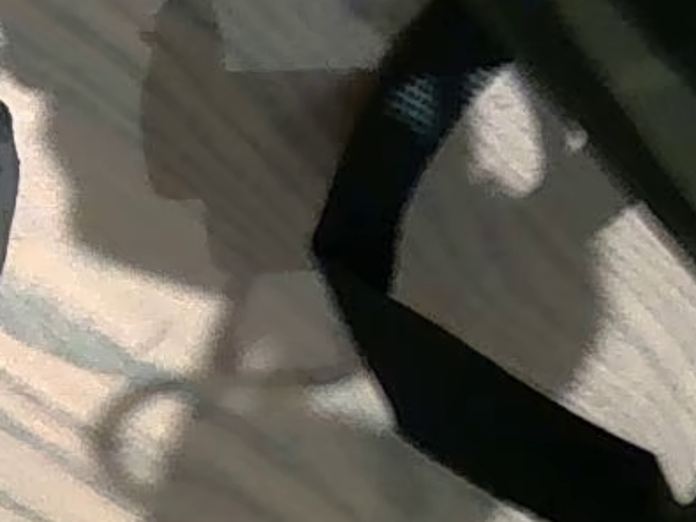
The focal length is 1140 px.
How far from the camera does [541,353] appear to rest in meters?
0.342

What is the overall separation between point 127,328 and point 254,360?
38mm

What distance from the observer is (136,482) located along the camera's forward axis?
356 mm

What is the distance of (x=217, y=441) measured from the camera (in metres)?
0.349

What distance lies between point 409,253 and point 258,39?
0.257 ft

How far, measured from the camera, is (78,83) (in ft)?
0.870

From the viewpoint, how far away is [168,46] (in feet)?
0.860

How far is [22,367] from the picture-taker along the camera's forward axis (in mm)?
319

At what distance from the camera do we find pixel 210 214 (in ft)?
0.966

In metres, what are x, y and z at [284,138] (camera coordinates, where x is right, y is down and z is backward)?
(-0.015, -0.031, -0.282)

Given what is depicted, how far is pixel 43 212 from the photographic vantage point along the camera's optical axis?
0.287 m

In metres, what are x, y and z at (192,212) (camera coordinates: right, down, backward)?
(-0.040, -0.013, -0.293)

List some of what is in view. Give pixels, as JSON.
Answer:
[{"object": "black strap", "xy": [533, 406]}]
